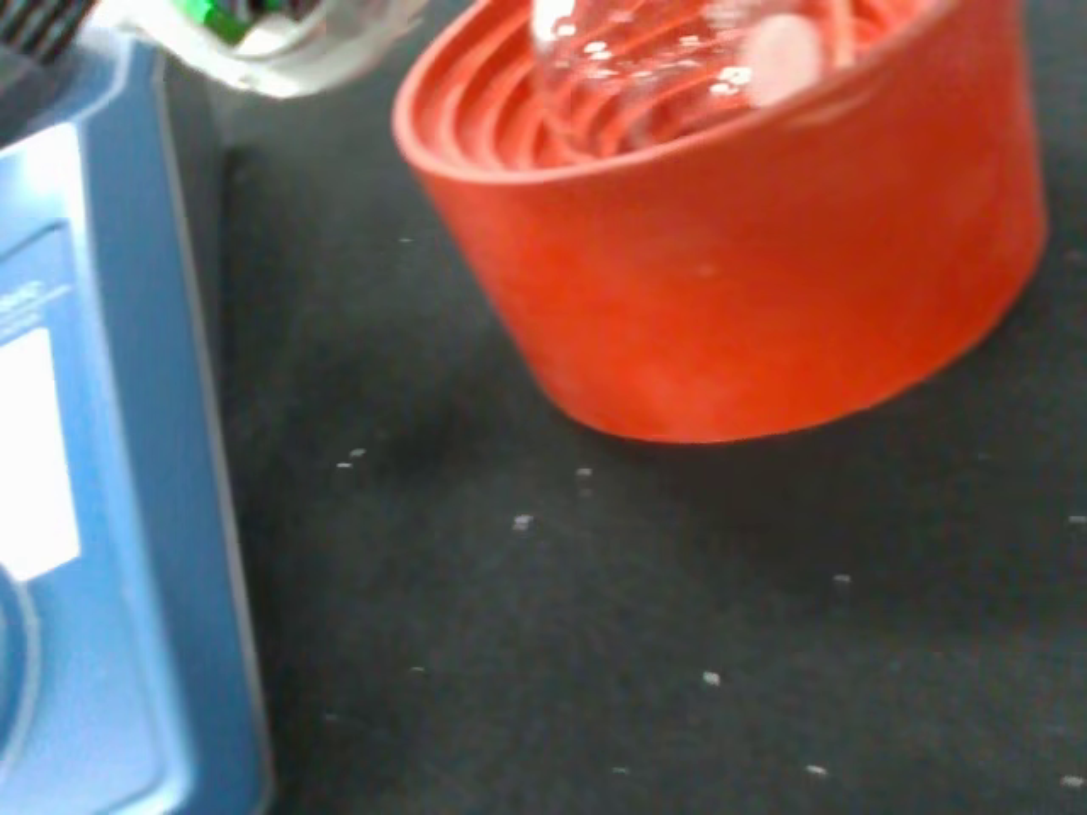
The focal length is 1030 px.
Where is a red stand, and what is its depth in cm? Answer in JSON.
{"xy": [748, 238], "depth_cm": 13.2}
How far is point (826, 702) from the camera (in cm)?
12.1
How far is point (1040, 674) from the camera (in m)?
0.114
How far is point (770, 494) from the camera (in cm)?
14.6
